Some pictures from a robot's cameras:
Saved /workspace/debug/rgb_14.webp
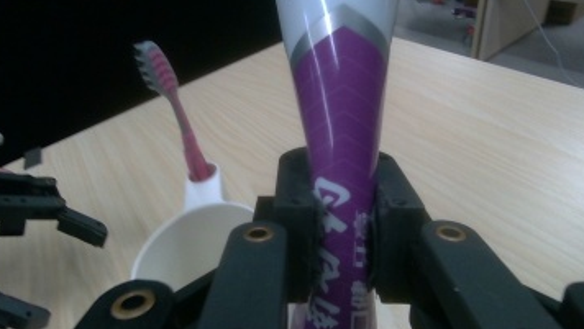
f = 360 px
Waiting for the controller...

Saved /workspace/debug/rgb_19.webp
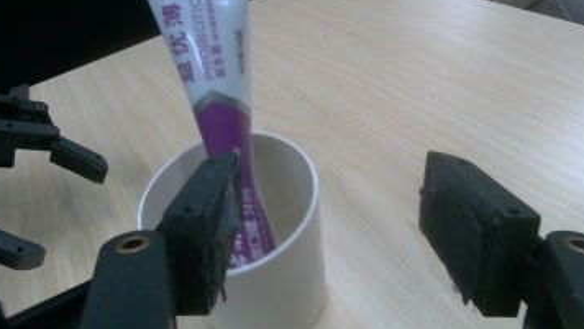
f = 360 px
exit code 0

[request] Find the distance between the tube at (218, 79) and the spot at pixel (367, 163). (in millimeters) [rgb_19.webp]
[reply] 177mm
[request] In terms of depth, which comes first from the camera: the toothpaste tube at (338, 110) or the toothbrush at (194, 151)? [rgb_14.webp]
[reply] The toothpaste tube
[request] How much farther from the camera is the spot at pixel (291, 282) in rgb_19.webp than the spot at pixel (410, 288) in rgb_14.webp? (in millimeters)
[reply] 72mm
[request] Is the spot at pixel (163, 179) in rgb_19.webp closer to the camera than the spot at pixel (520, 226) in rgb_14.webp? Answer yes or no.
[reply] Yes
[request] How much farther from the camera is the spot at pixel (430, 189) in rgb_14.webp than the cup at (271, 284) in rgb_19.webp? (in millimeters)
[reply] 182mm
